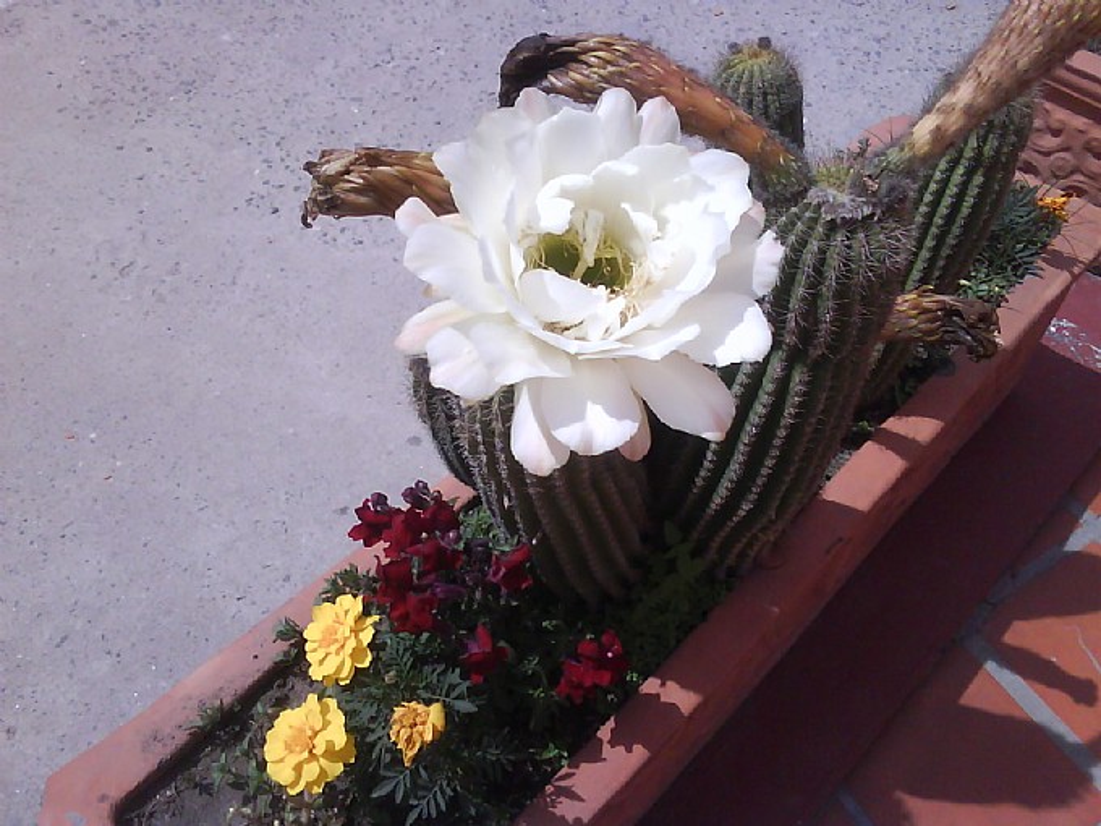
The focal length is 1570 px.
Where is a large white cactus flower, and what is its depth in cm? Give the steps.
Location: (590, 274)
Endpoints: (434, 157), (732, 400)
Size in pixels = √((732 − 434)² + (400 − 157)²) = 385 px
True size ≈ 15.7 cm
Distance from the camera = focal length × true size ÷ size in pixels = 1570 × 15.7 ÷ 385 = 64.0 cm
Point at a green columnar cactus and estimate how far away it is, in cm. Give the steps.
Location: (789, 381)
Endpoints: (705, 553), (876, 203)
Size in pixels = √((876 − 705)² + (553 − 203)²) = 390 px
True size ≈ 19.2 cm
Distance from the camera = focal length × true size ÷ size in pixels = 1570 × 19.2 ÷ 390 = 77.3 cm
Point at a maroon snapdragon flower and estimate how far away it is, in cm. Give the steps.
Location: (403, 519)
Endpoints: (348, 532), (454, 509)
Size in pixels = √((454 − 348)² + (532 − 509)²) = 108 px
True size ≈ 5.6 cm
Distance from the camera = focal length × true size ÷ size in pixels = 1570 × 5.6 ÷ 108 = 81.4 cm
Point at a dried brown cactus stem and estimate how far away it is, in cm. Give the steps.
Location: (645, 83)
Endpoints: (522, 41), (807, 167)
Size in pixels = √((807 − 522)² + (167 − 41)²) = 312 px
True size ≈ 14.8 cm
Distance from the camera = focal length × true size ÷ size in pixels = 1570 × 14.8 ÷ 312 = 74.5 cm
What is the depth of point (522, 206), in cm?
64.1
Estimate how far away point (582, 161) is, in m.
0.651
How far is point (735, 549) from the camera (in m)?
0.856
